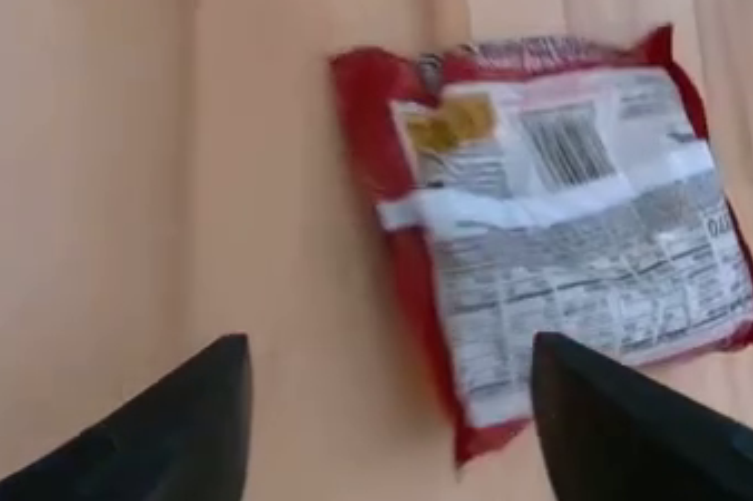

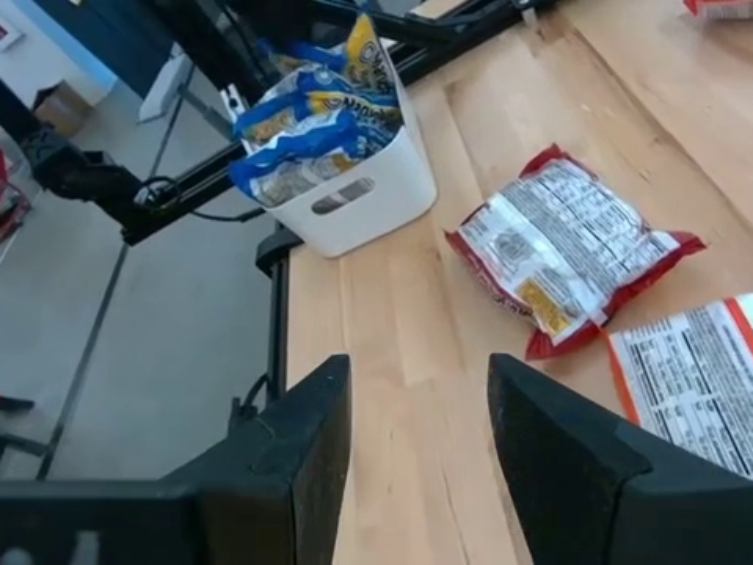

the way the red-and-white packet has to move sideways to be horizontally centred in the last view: left.
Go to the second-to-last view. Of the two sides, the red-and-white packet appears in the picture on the right.
